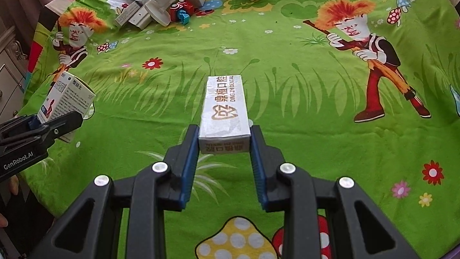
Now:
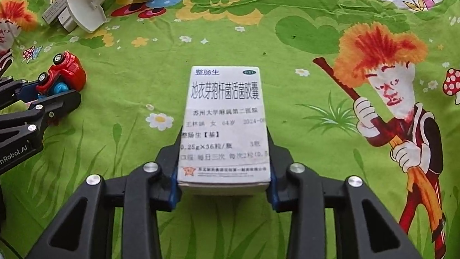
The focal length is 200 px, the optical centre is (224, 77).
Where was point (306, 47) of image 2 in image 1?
[299, 16]
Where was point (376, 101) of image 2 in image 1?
[341, 34]
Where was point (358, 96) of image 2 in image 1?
[329, 32]
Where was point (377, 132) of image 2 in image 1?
[342, 45]
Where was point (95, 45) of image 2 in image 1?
[172, 31]
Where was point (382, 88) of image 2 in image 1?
[345, 28]
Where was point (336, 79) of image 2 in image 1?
[316, 27]
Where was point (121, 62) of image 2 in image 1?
[197, 35]
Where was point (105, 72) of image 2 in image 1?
[188, 41]
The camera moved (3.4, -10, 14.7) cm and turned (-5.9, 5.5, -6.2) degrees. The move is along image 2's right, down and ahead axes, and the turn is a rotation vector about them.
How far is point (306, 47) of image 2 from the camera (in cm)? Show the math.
Same point in image 1: (299, 16)
Lens distortion: too large to triangulate
Depth ≈ 18.4 cm
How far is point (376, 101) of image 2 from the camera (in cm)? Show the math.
Same point in image 1: (341, 34)
Lens distortion: too large to triangulate
Depth ≈ 13.8 cm
